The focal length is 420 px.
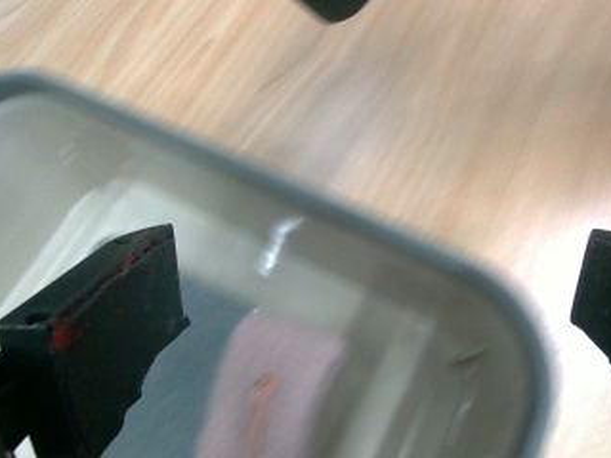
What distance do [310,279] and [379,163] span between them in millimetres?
82

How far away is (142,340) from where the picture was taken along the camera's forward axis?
79 millimetres

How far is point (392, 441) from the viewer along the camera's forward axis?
0.19 m

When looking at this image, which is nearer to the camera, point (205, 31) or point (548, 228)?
point (548, 228)

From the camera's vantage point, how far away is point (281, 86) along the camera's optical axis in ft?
0.92

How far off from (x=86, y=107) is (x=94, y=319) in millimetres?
156

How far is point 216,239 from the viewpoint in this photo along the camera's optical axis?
246 mm

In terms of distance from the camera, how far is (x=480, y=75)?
0.26 metres

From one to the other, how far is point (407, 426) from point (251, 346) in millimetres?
86

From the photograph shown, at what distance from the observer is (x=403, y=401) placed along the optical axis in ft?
0.65

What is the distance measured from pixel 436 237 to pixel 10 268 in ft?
0.78

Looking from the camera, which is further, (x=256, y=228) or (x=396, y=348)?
(x=256, y=228)

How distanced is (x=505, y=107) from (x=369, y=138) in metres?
0.09

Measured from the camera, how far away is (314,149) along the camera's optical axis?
0.26 metres

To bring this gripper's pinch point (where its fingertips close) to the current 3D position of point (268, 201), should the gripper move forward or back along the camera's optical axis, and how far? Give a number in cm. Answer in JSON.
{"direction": "forward", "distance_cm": 5.7}

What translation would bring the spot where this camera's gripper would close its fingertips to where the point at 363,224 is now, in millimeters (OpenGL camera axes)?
(2, 9, -32)

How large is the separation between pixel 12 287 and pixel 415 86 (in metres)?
0.27

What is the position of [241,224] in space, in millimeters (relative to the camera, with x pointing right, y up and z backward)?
(-36, 3, -239)

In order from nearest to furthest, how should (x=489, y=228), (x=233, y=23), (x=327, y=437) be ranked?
(x=327, y=437) → (x=489, y=228) → (x=233, y=23)

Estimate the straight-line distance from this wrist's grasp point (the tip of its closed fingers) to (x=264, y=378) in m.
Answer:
0.09

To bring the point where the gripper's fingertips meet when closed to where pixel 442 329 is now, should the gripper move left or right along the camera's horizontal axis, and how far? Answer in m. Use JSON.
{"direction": "right", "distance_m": 0.051}

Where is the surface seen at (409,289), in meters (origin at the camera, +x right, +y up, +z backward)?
(0.054, -0.031, -0.212)

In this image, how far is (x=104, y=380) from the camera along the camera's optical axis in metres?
0.07

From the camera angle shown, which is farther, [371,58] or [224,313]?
[371,58]

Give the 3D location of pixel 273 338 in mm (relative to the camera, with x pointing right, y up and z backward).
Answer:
(-13, -46, -176)

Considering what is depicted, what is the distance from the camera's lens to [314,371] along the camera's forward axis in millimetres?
165

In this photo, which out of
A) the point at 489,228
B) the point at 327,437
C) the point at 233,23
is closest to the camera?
the point at 327,437
